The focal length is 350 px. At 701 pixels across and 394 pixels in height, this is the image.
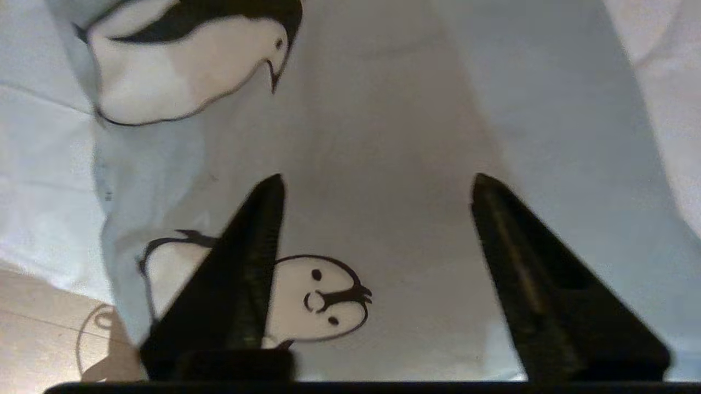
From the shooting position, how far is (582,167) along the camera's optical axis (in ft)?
0.946

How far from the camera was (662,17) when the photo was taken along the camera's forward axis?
1.002 feet

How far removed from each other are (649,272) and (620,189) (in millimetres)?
70

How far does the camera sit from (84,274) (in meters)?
0.286

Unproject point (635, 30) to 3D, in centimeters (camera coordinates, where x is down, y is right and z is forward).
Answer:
(-14.5, 24.3, 30.3)

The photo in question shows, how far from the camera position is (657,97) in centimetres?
29.8

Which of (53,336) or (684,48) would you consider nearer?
(684,48)

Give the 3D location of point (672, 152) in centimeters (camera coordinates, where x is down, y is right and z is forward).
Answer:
(-3.8, 26.5, 29.2)

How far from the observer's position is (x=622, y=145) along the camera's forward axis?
0.291 m

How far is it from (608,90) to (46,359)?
1.272 m

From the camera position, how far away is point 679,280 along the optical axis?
28.0 centimetres

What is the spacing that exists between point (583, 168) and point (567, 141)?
0.026m

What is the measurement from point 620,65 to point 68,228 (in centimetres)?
47.5

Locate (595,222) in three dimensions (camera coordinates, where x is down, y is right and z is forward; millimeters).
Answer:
(19, 195, 284)

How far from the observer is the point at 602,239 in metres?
0.283

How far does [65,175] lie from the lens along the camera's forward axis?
0.279 metres

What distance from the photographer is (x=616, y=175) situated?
11.36 inches

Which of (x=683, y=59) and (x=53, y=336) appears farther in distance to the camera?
(x=53, y=336)

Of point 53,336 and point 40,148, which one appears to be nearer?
point 40,148

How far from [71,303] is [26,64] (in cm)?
85.2

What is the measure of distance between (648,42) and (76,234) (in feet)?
1.644
